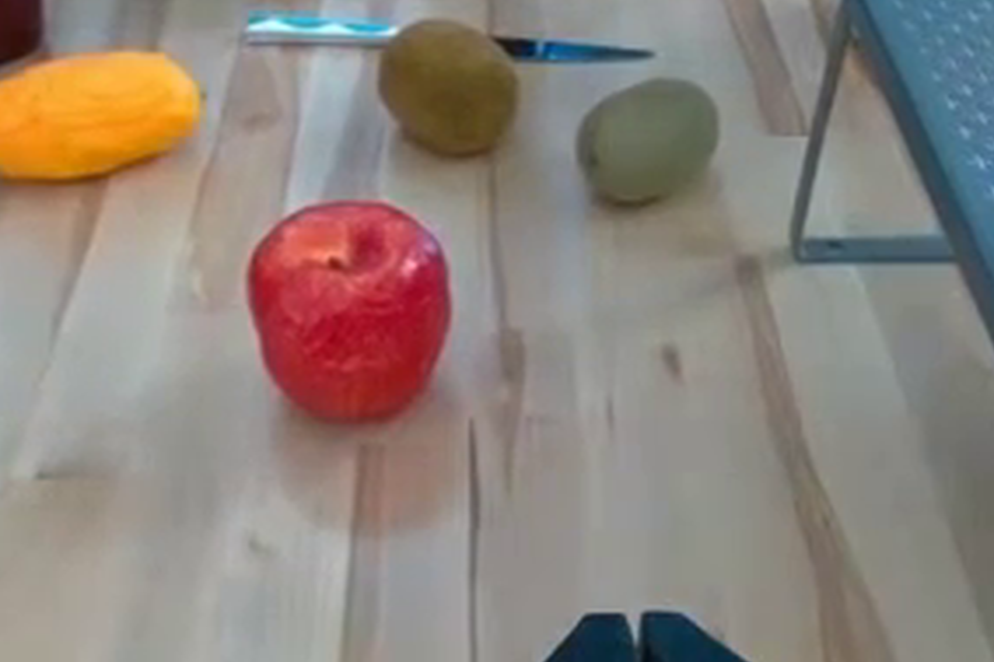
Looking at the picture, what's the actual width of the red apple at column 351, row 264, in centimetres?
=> Something like 7.0 cm.
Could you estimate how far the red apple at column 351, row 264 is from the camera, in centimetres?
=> 40.8 cm.
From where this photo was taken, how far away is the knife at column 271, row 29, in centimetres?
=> That's 64.4 cm.
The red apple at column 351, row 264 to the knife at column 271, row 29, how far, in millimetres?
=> roughly 308 mm
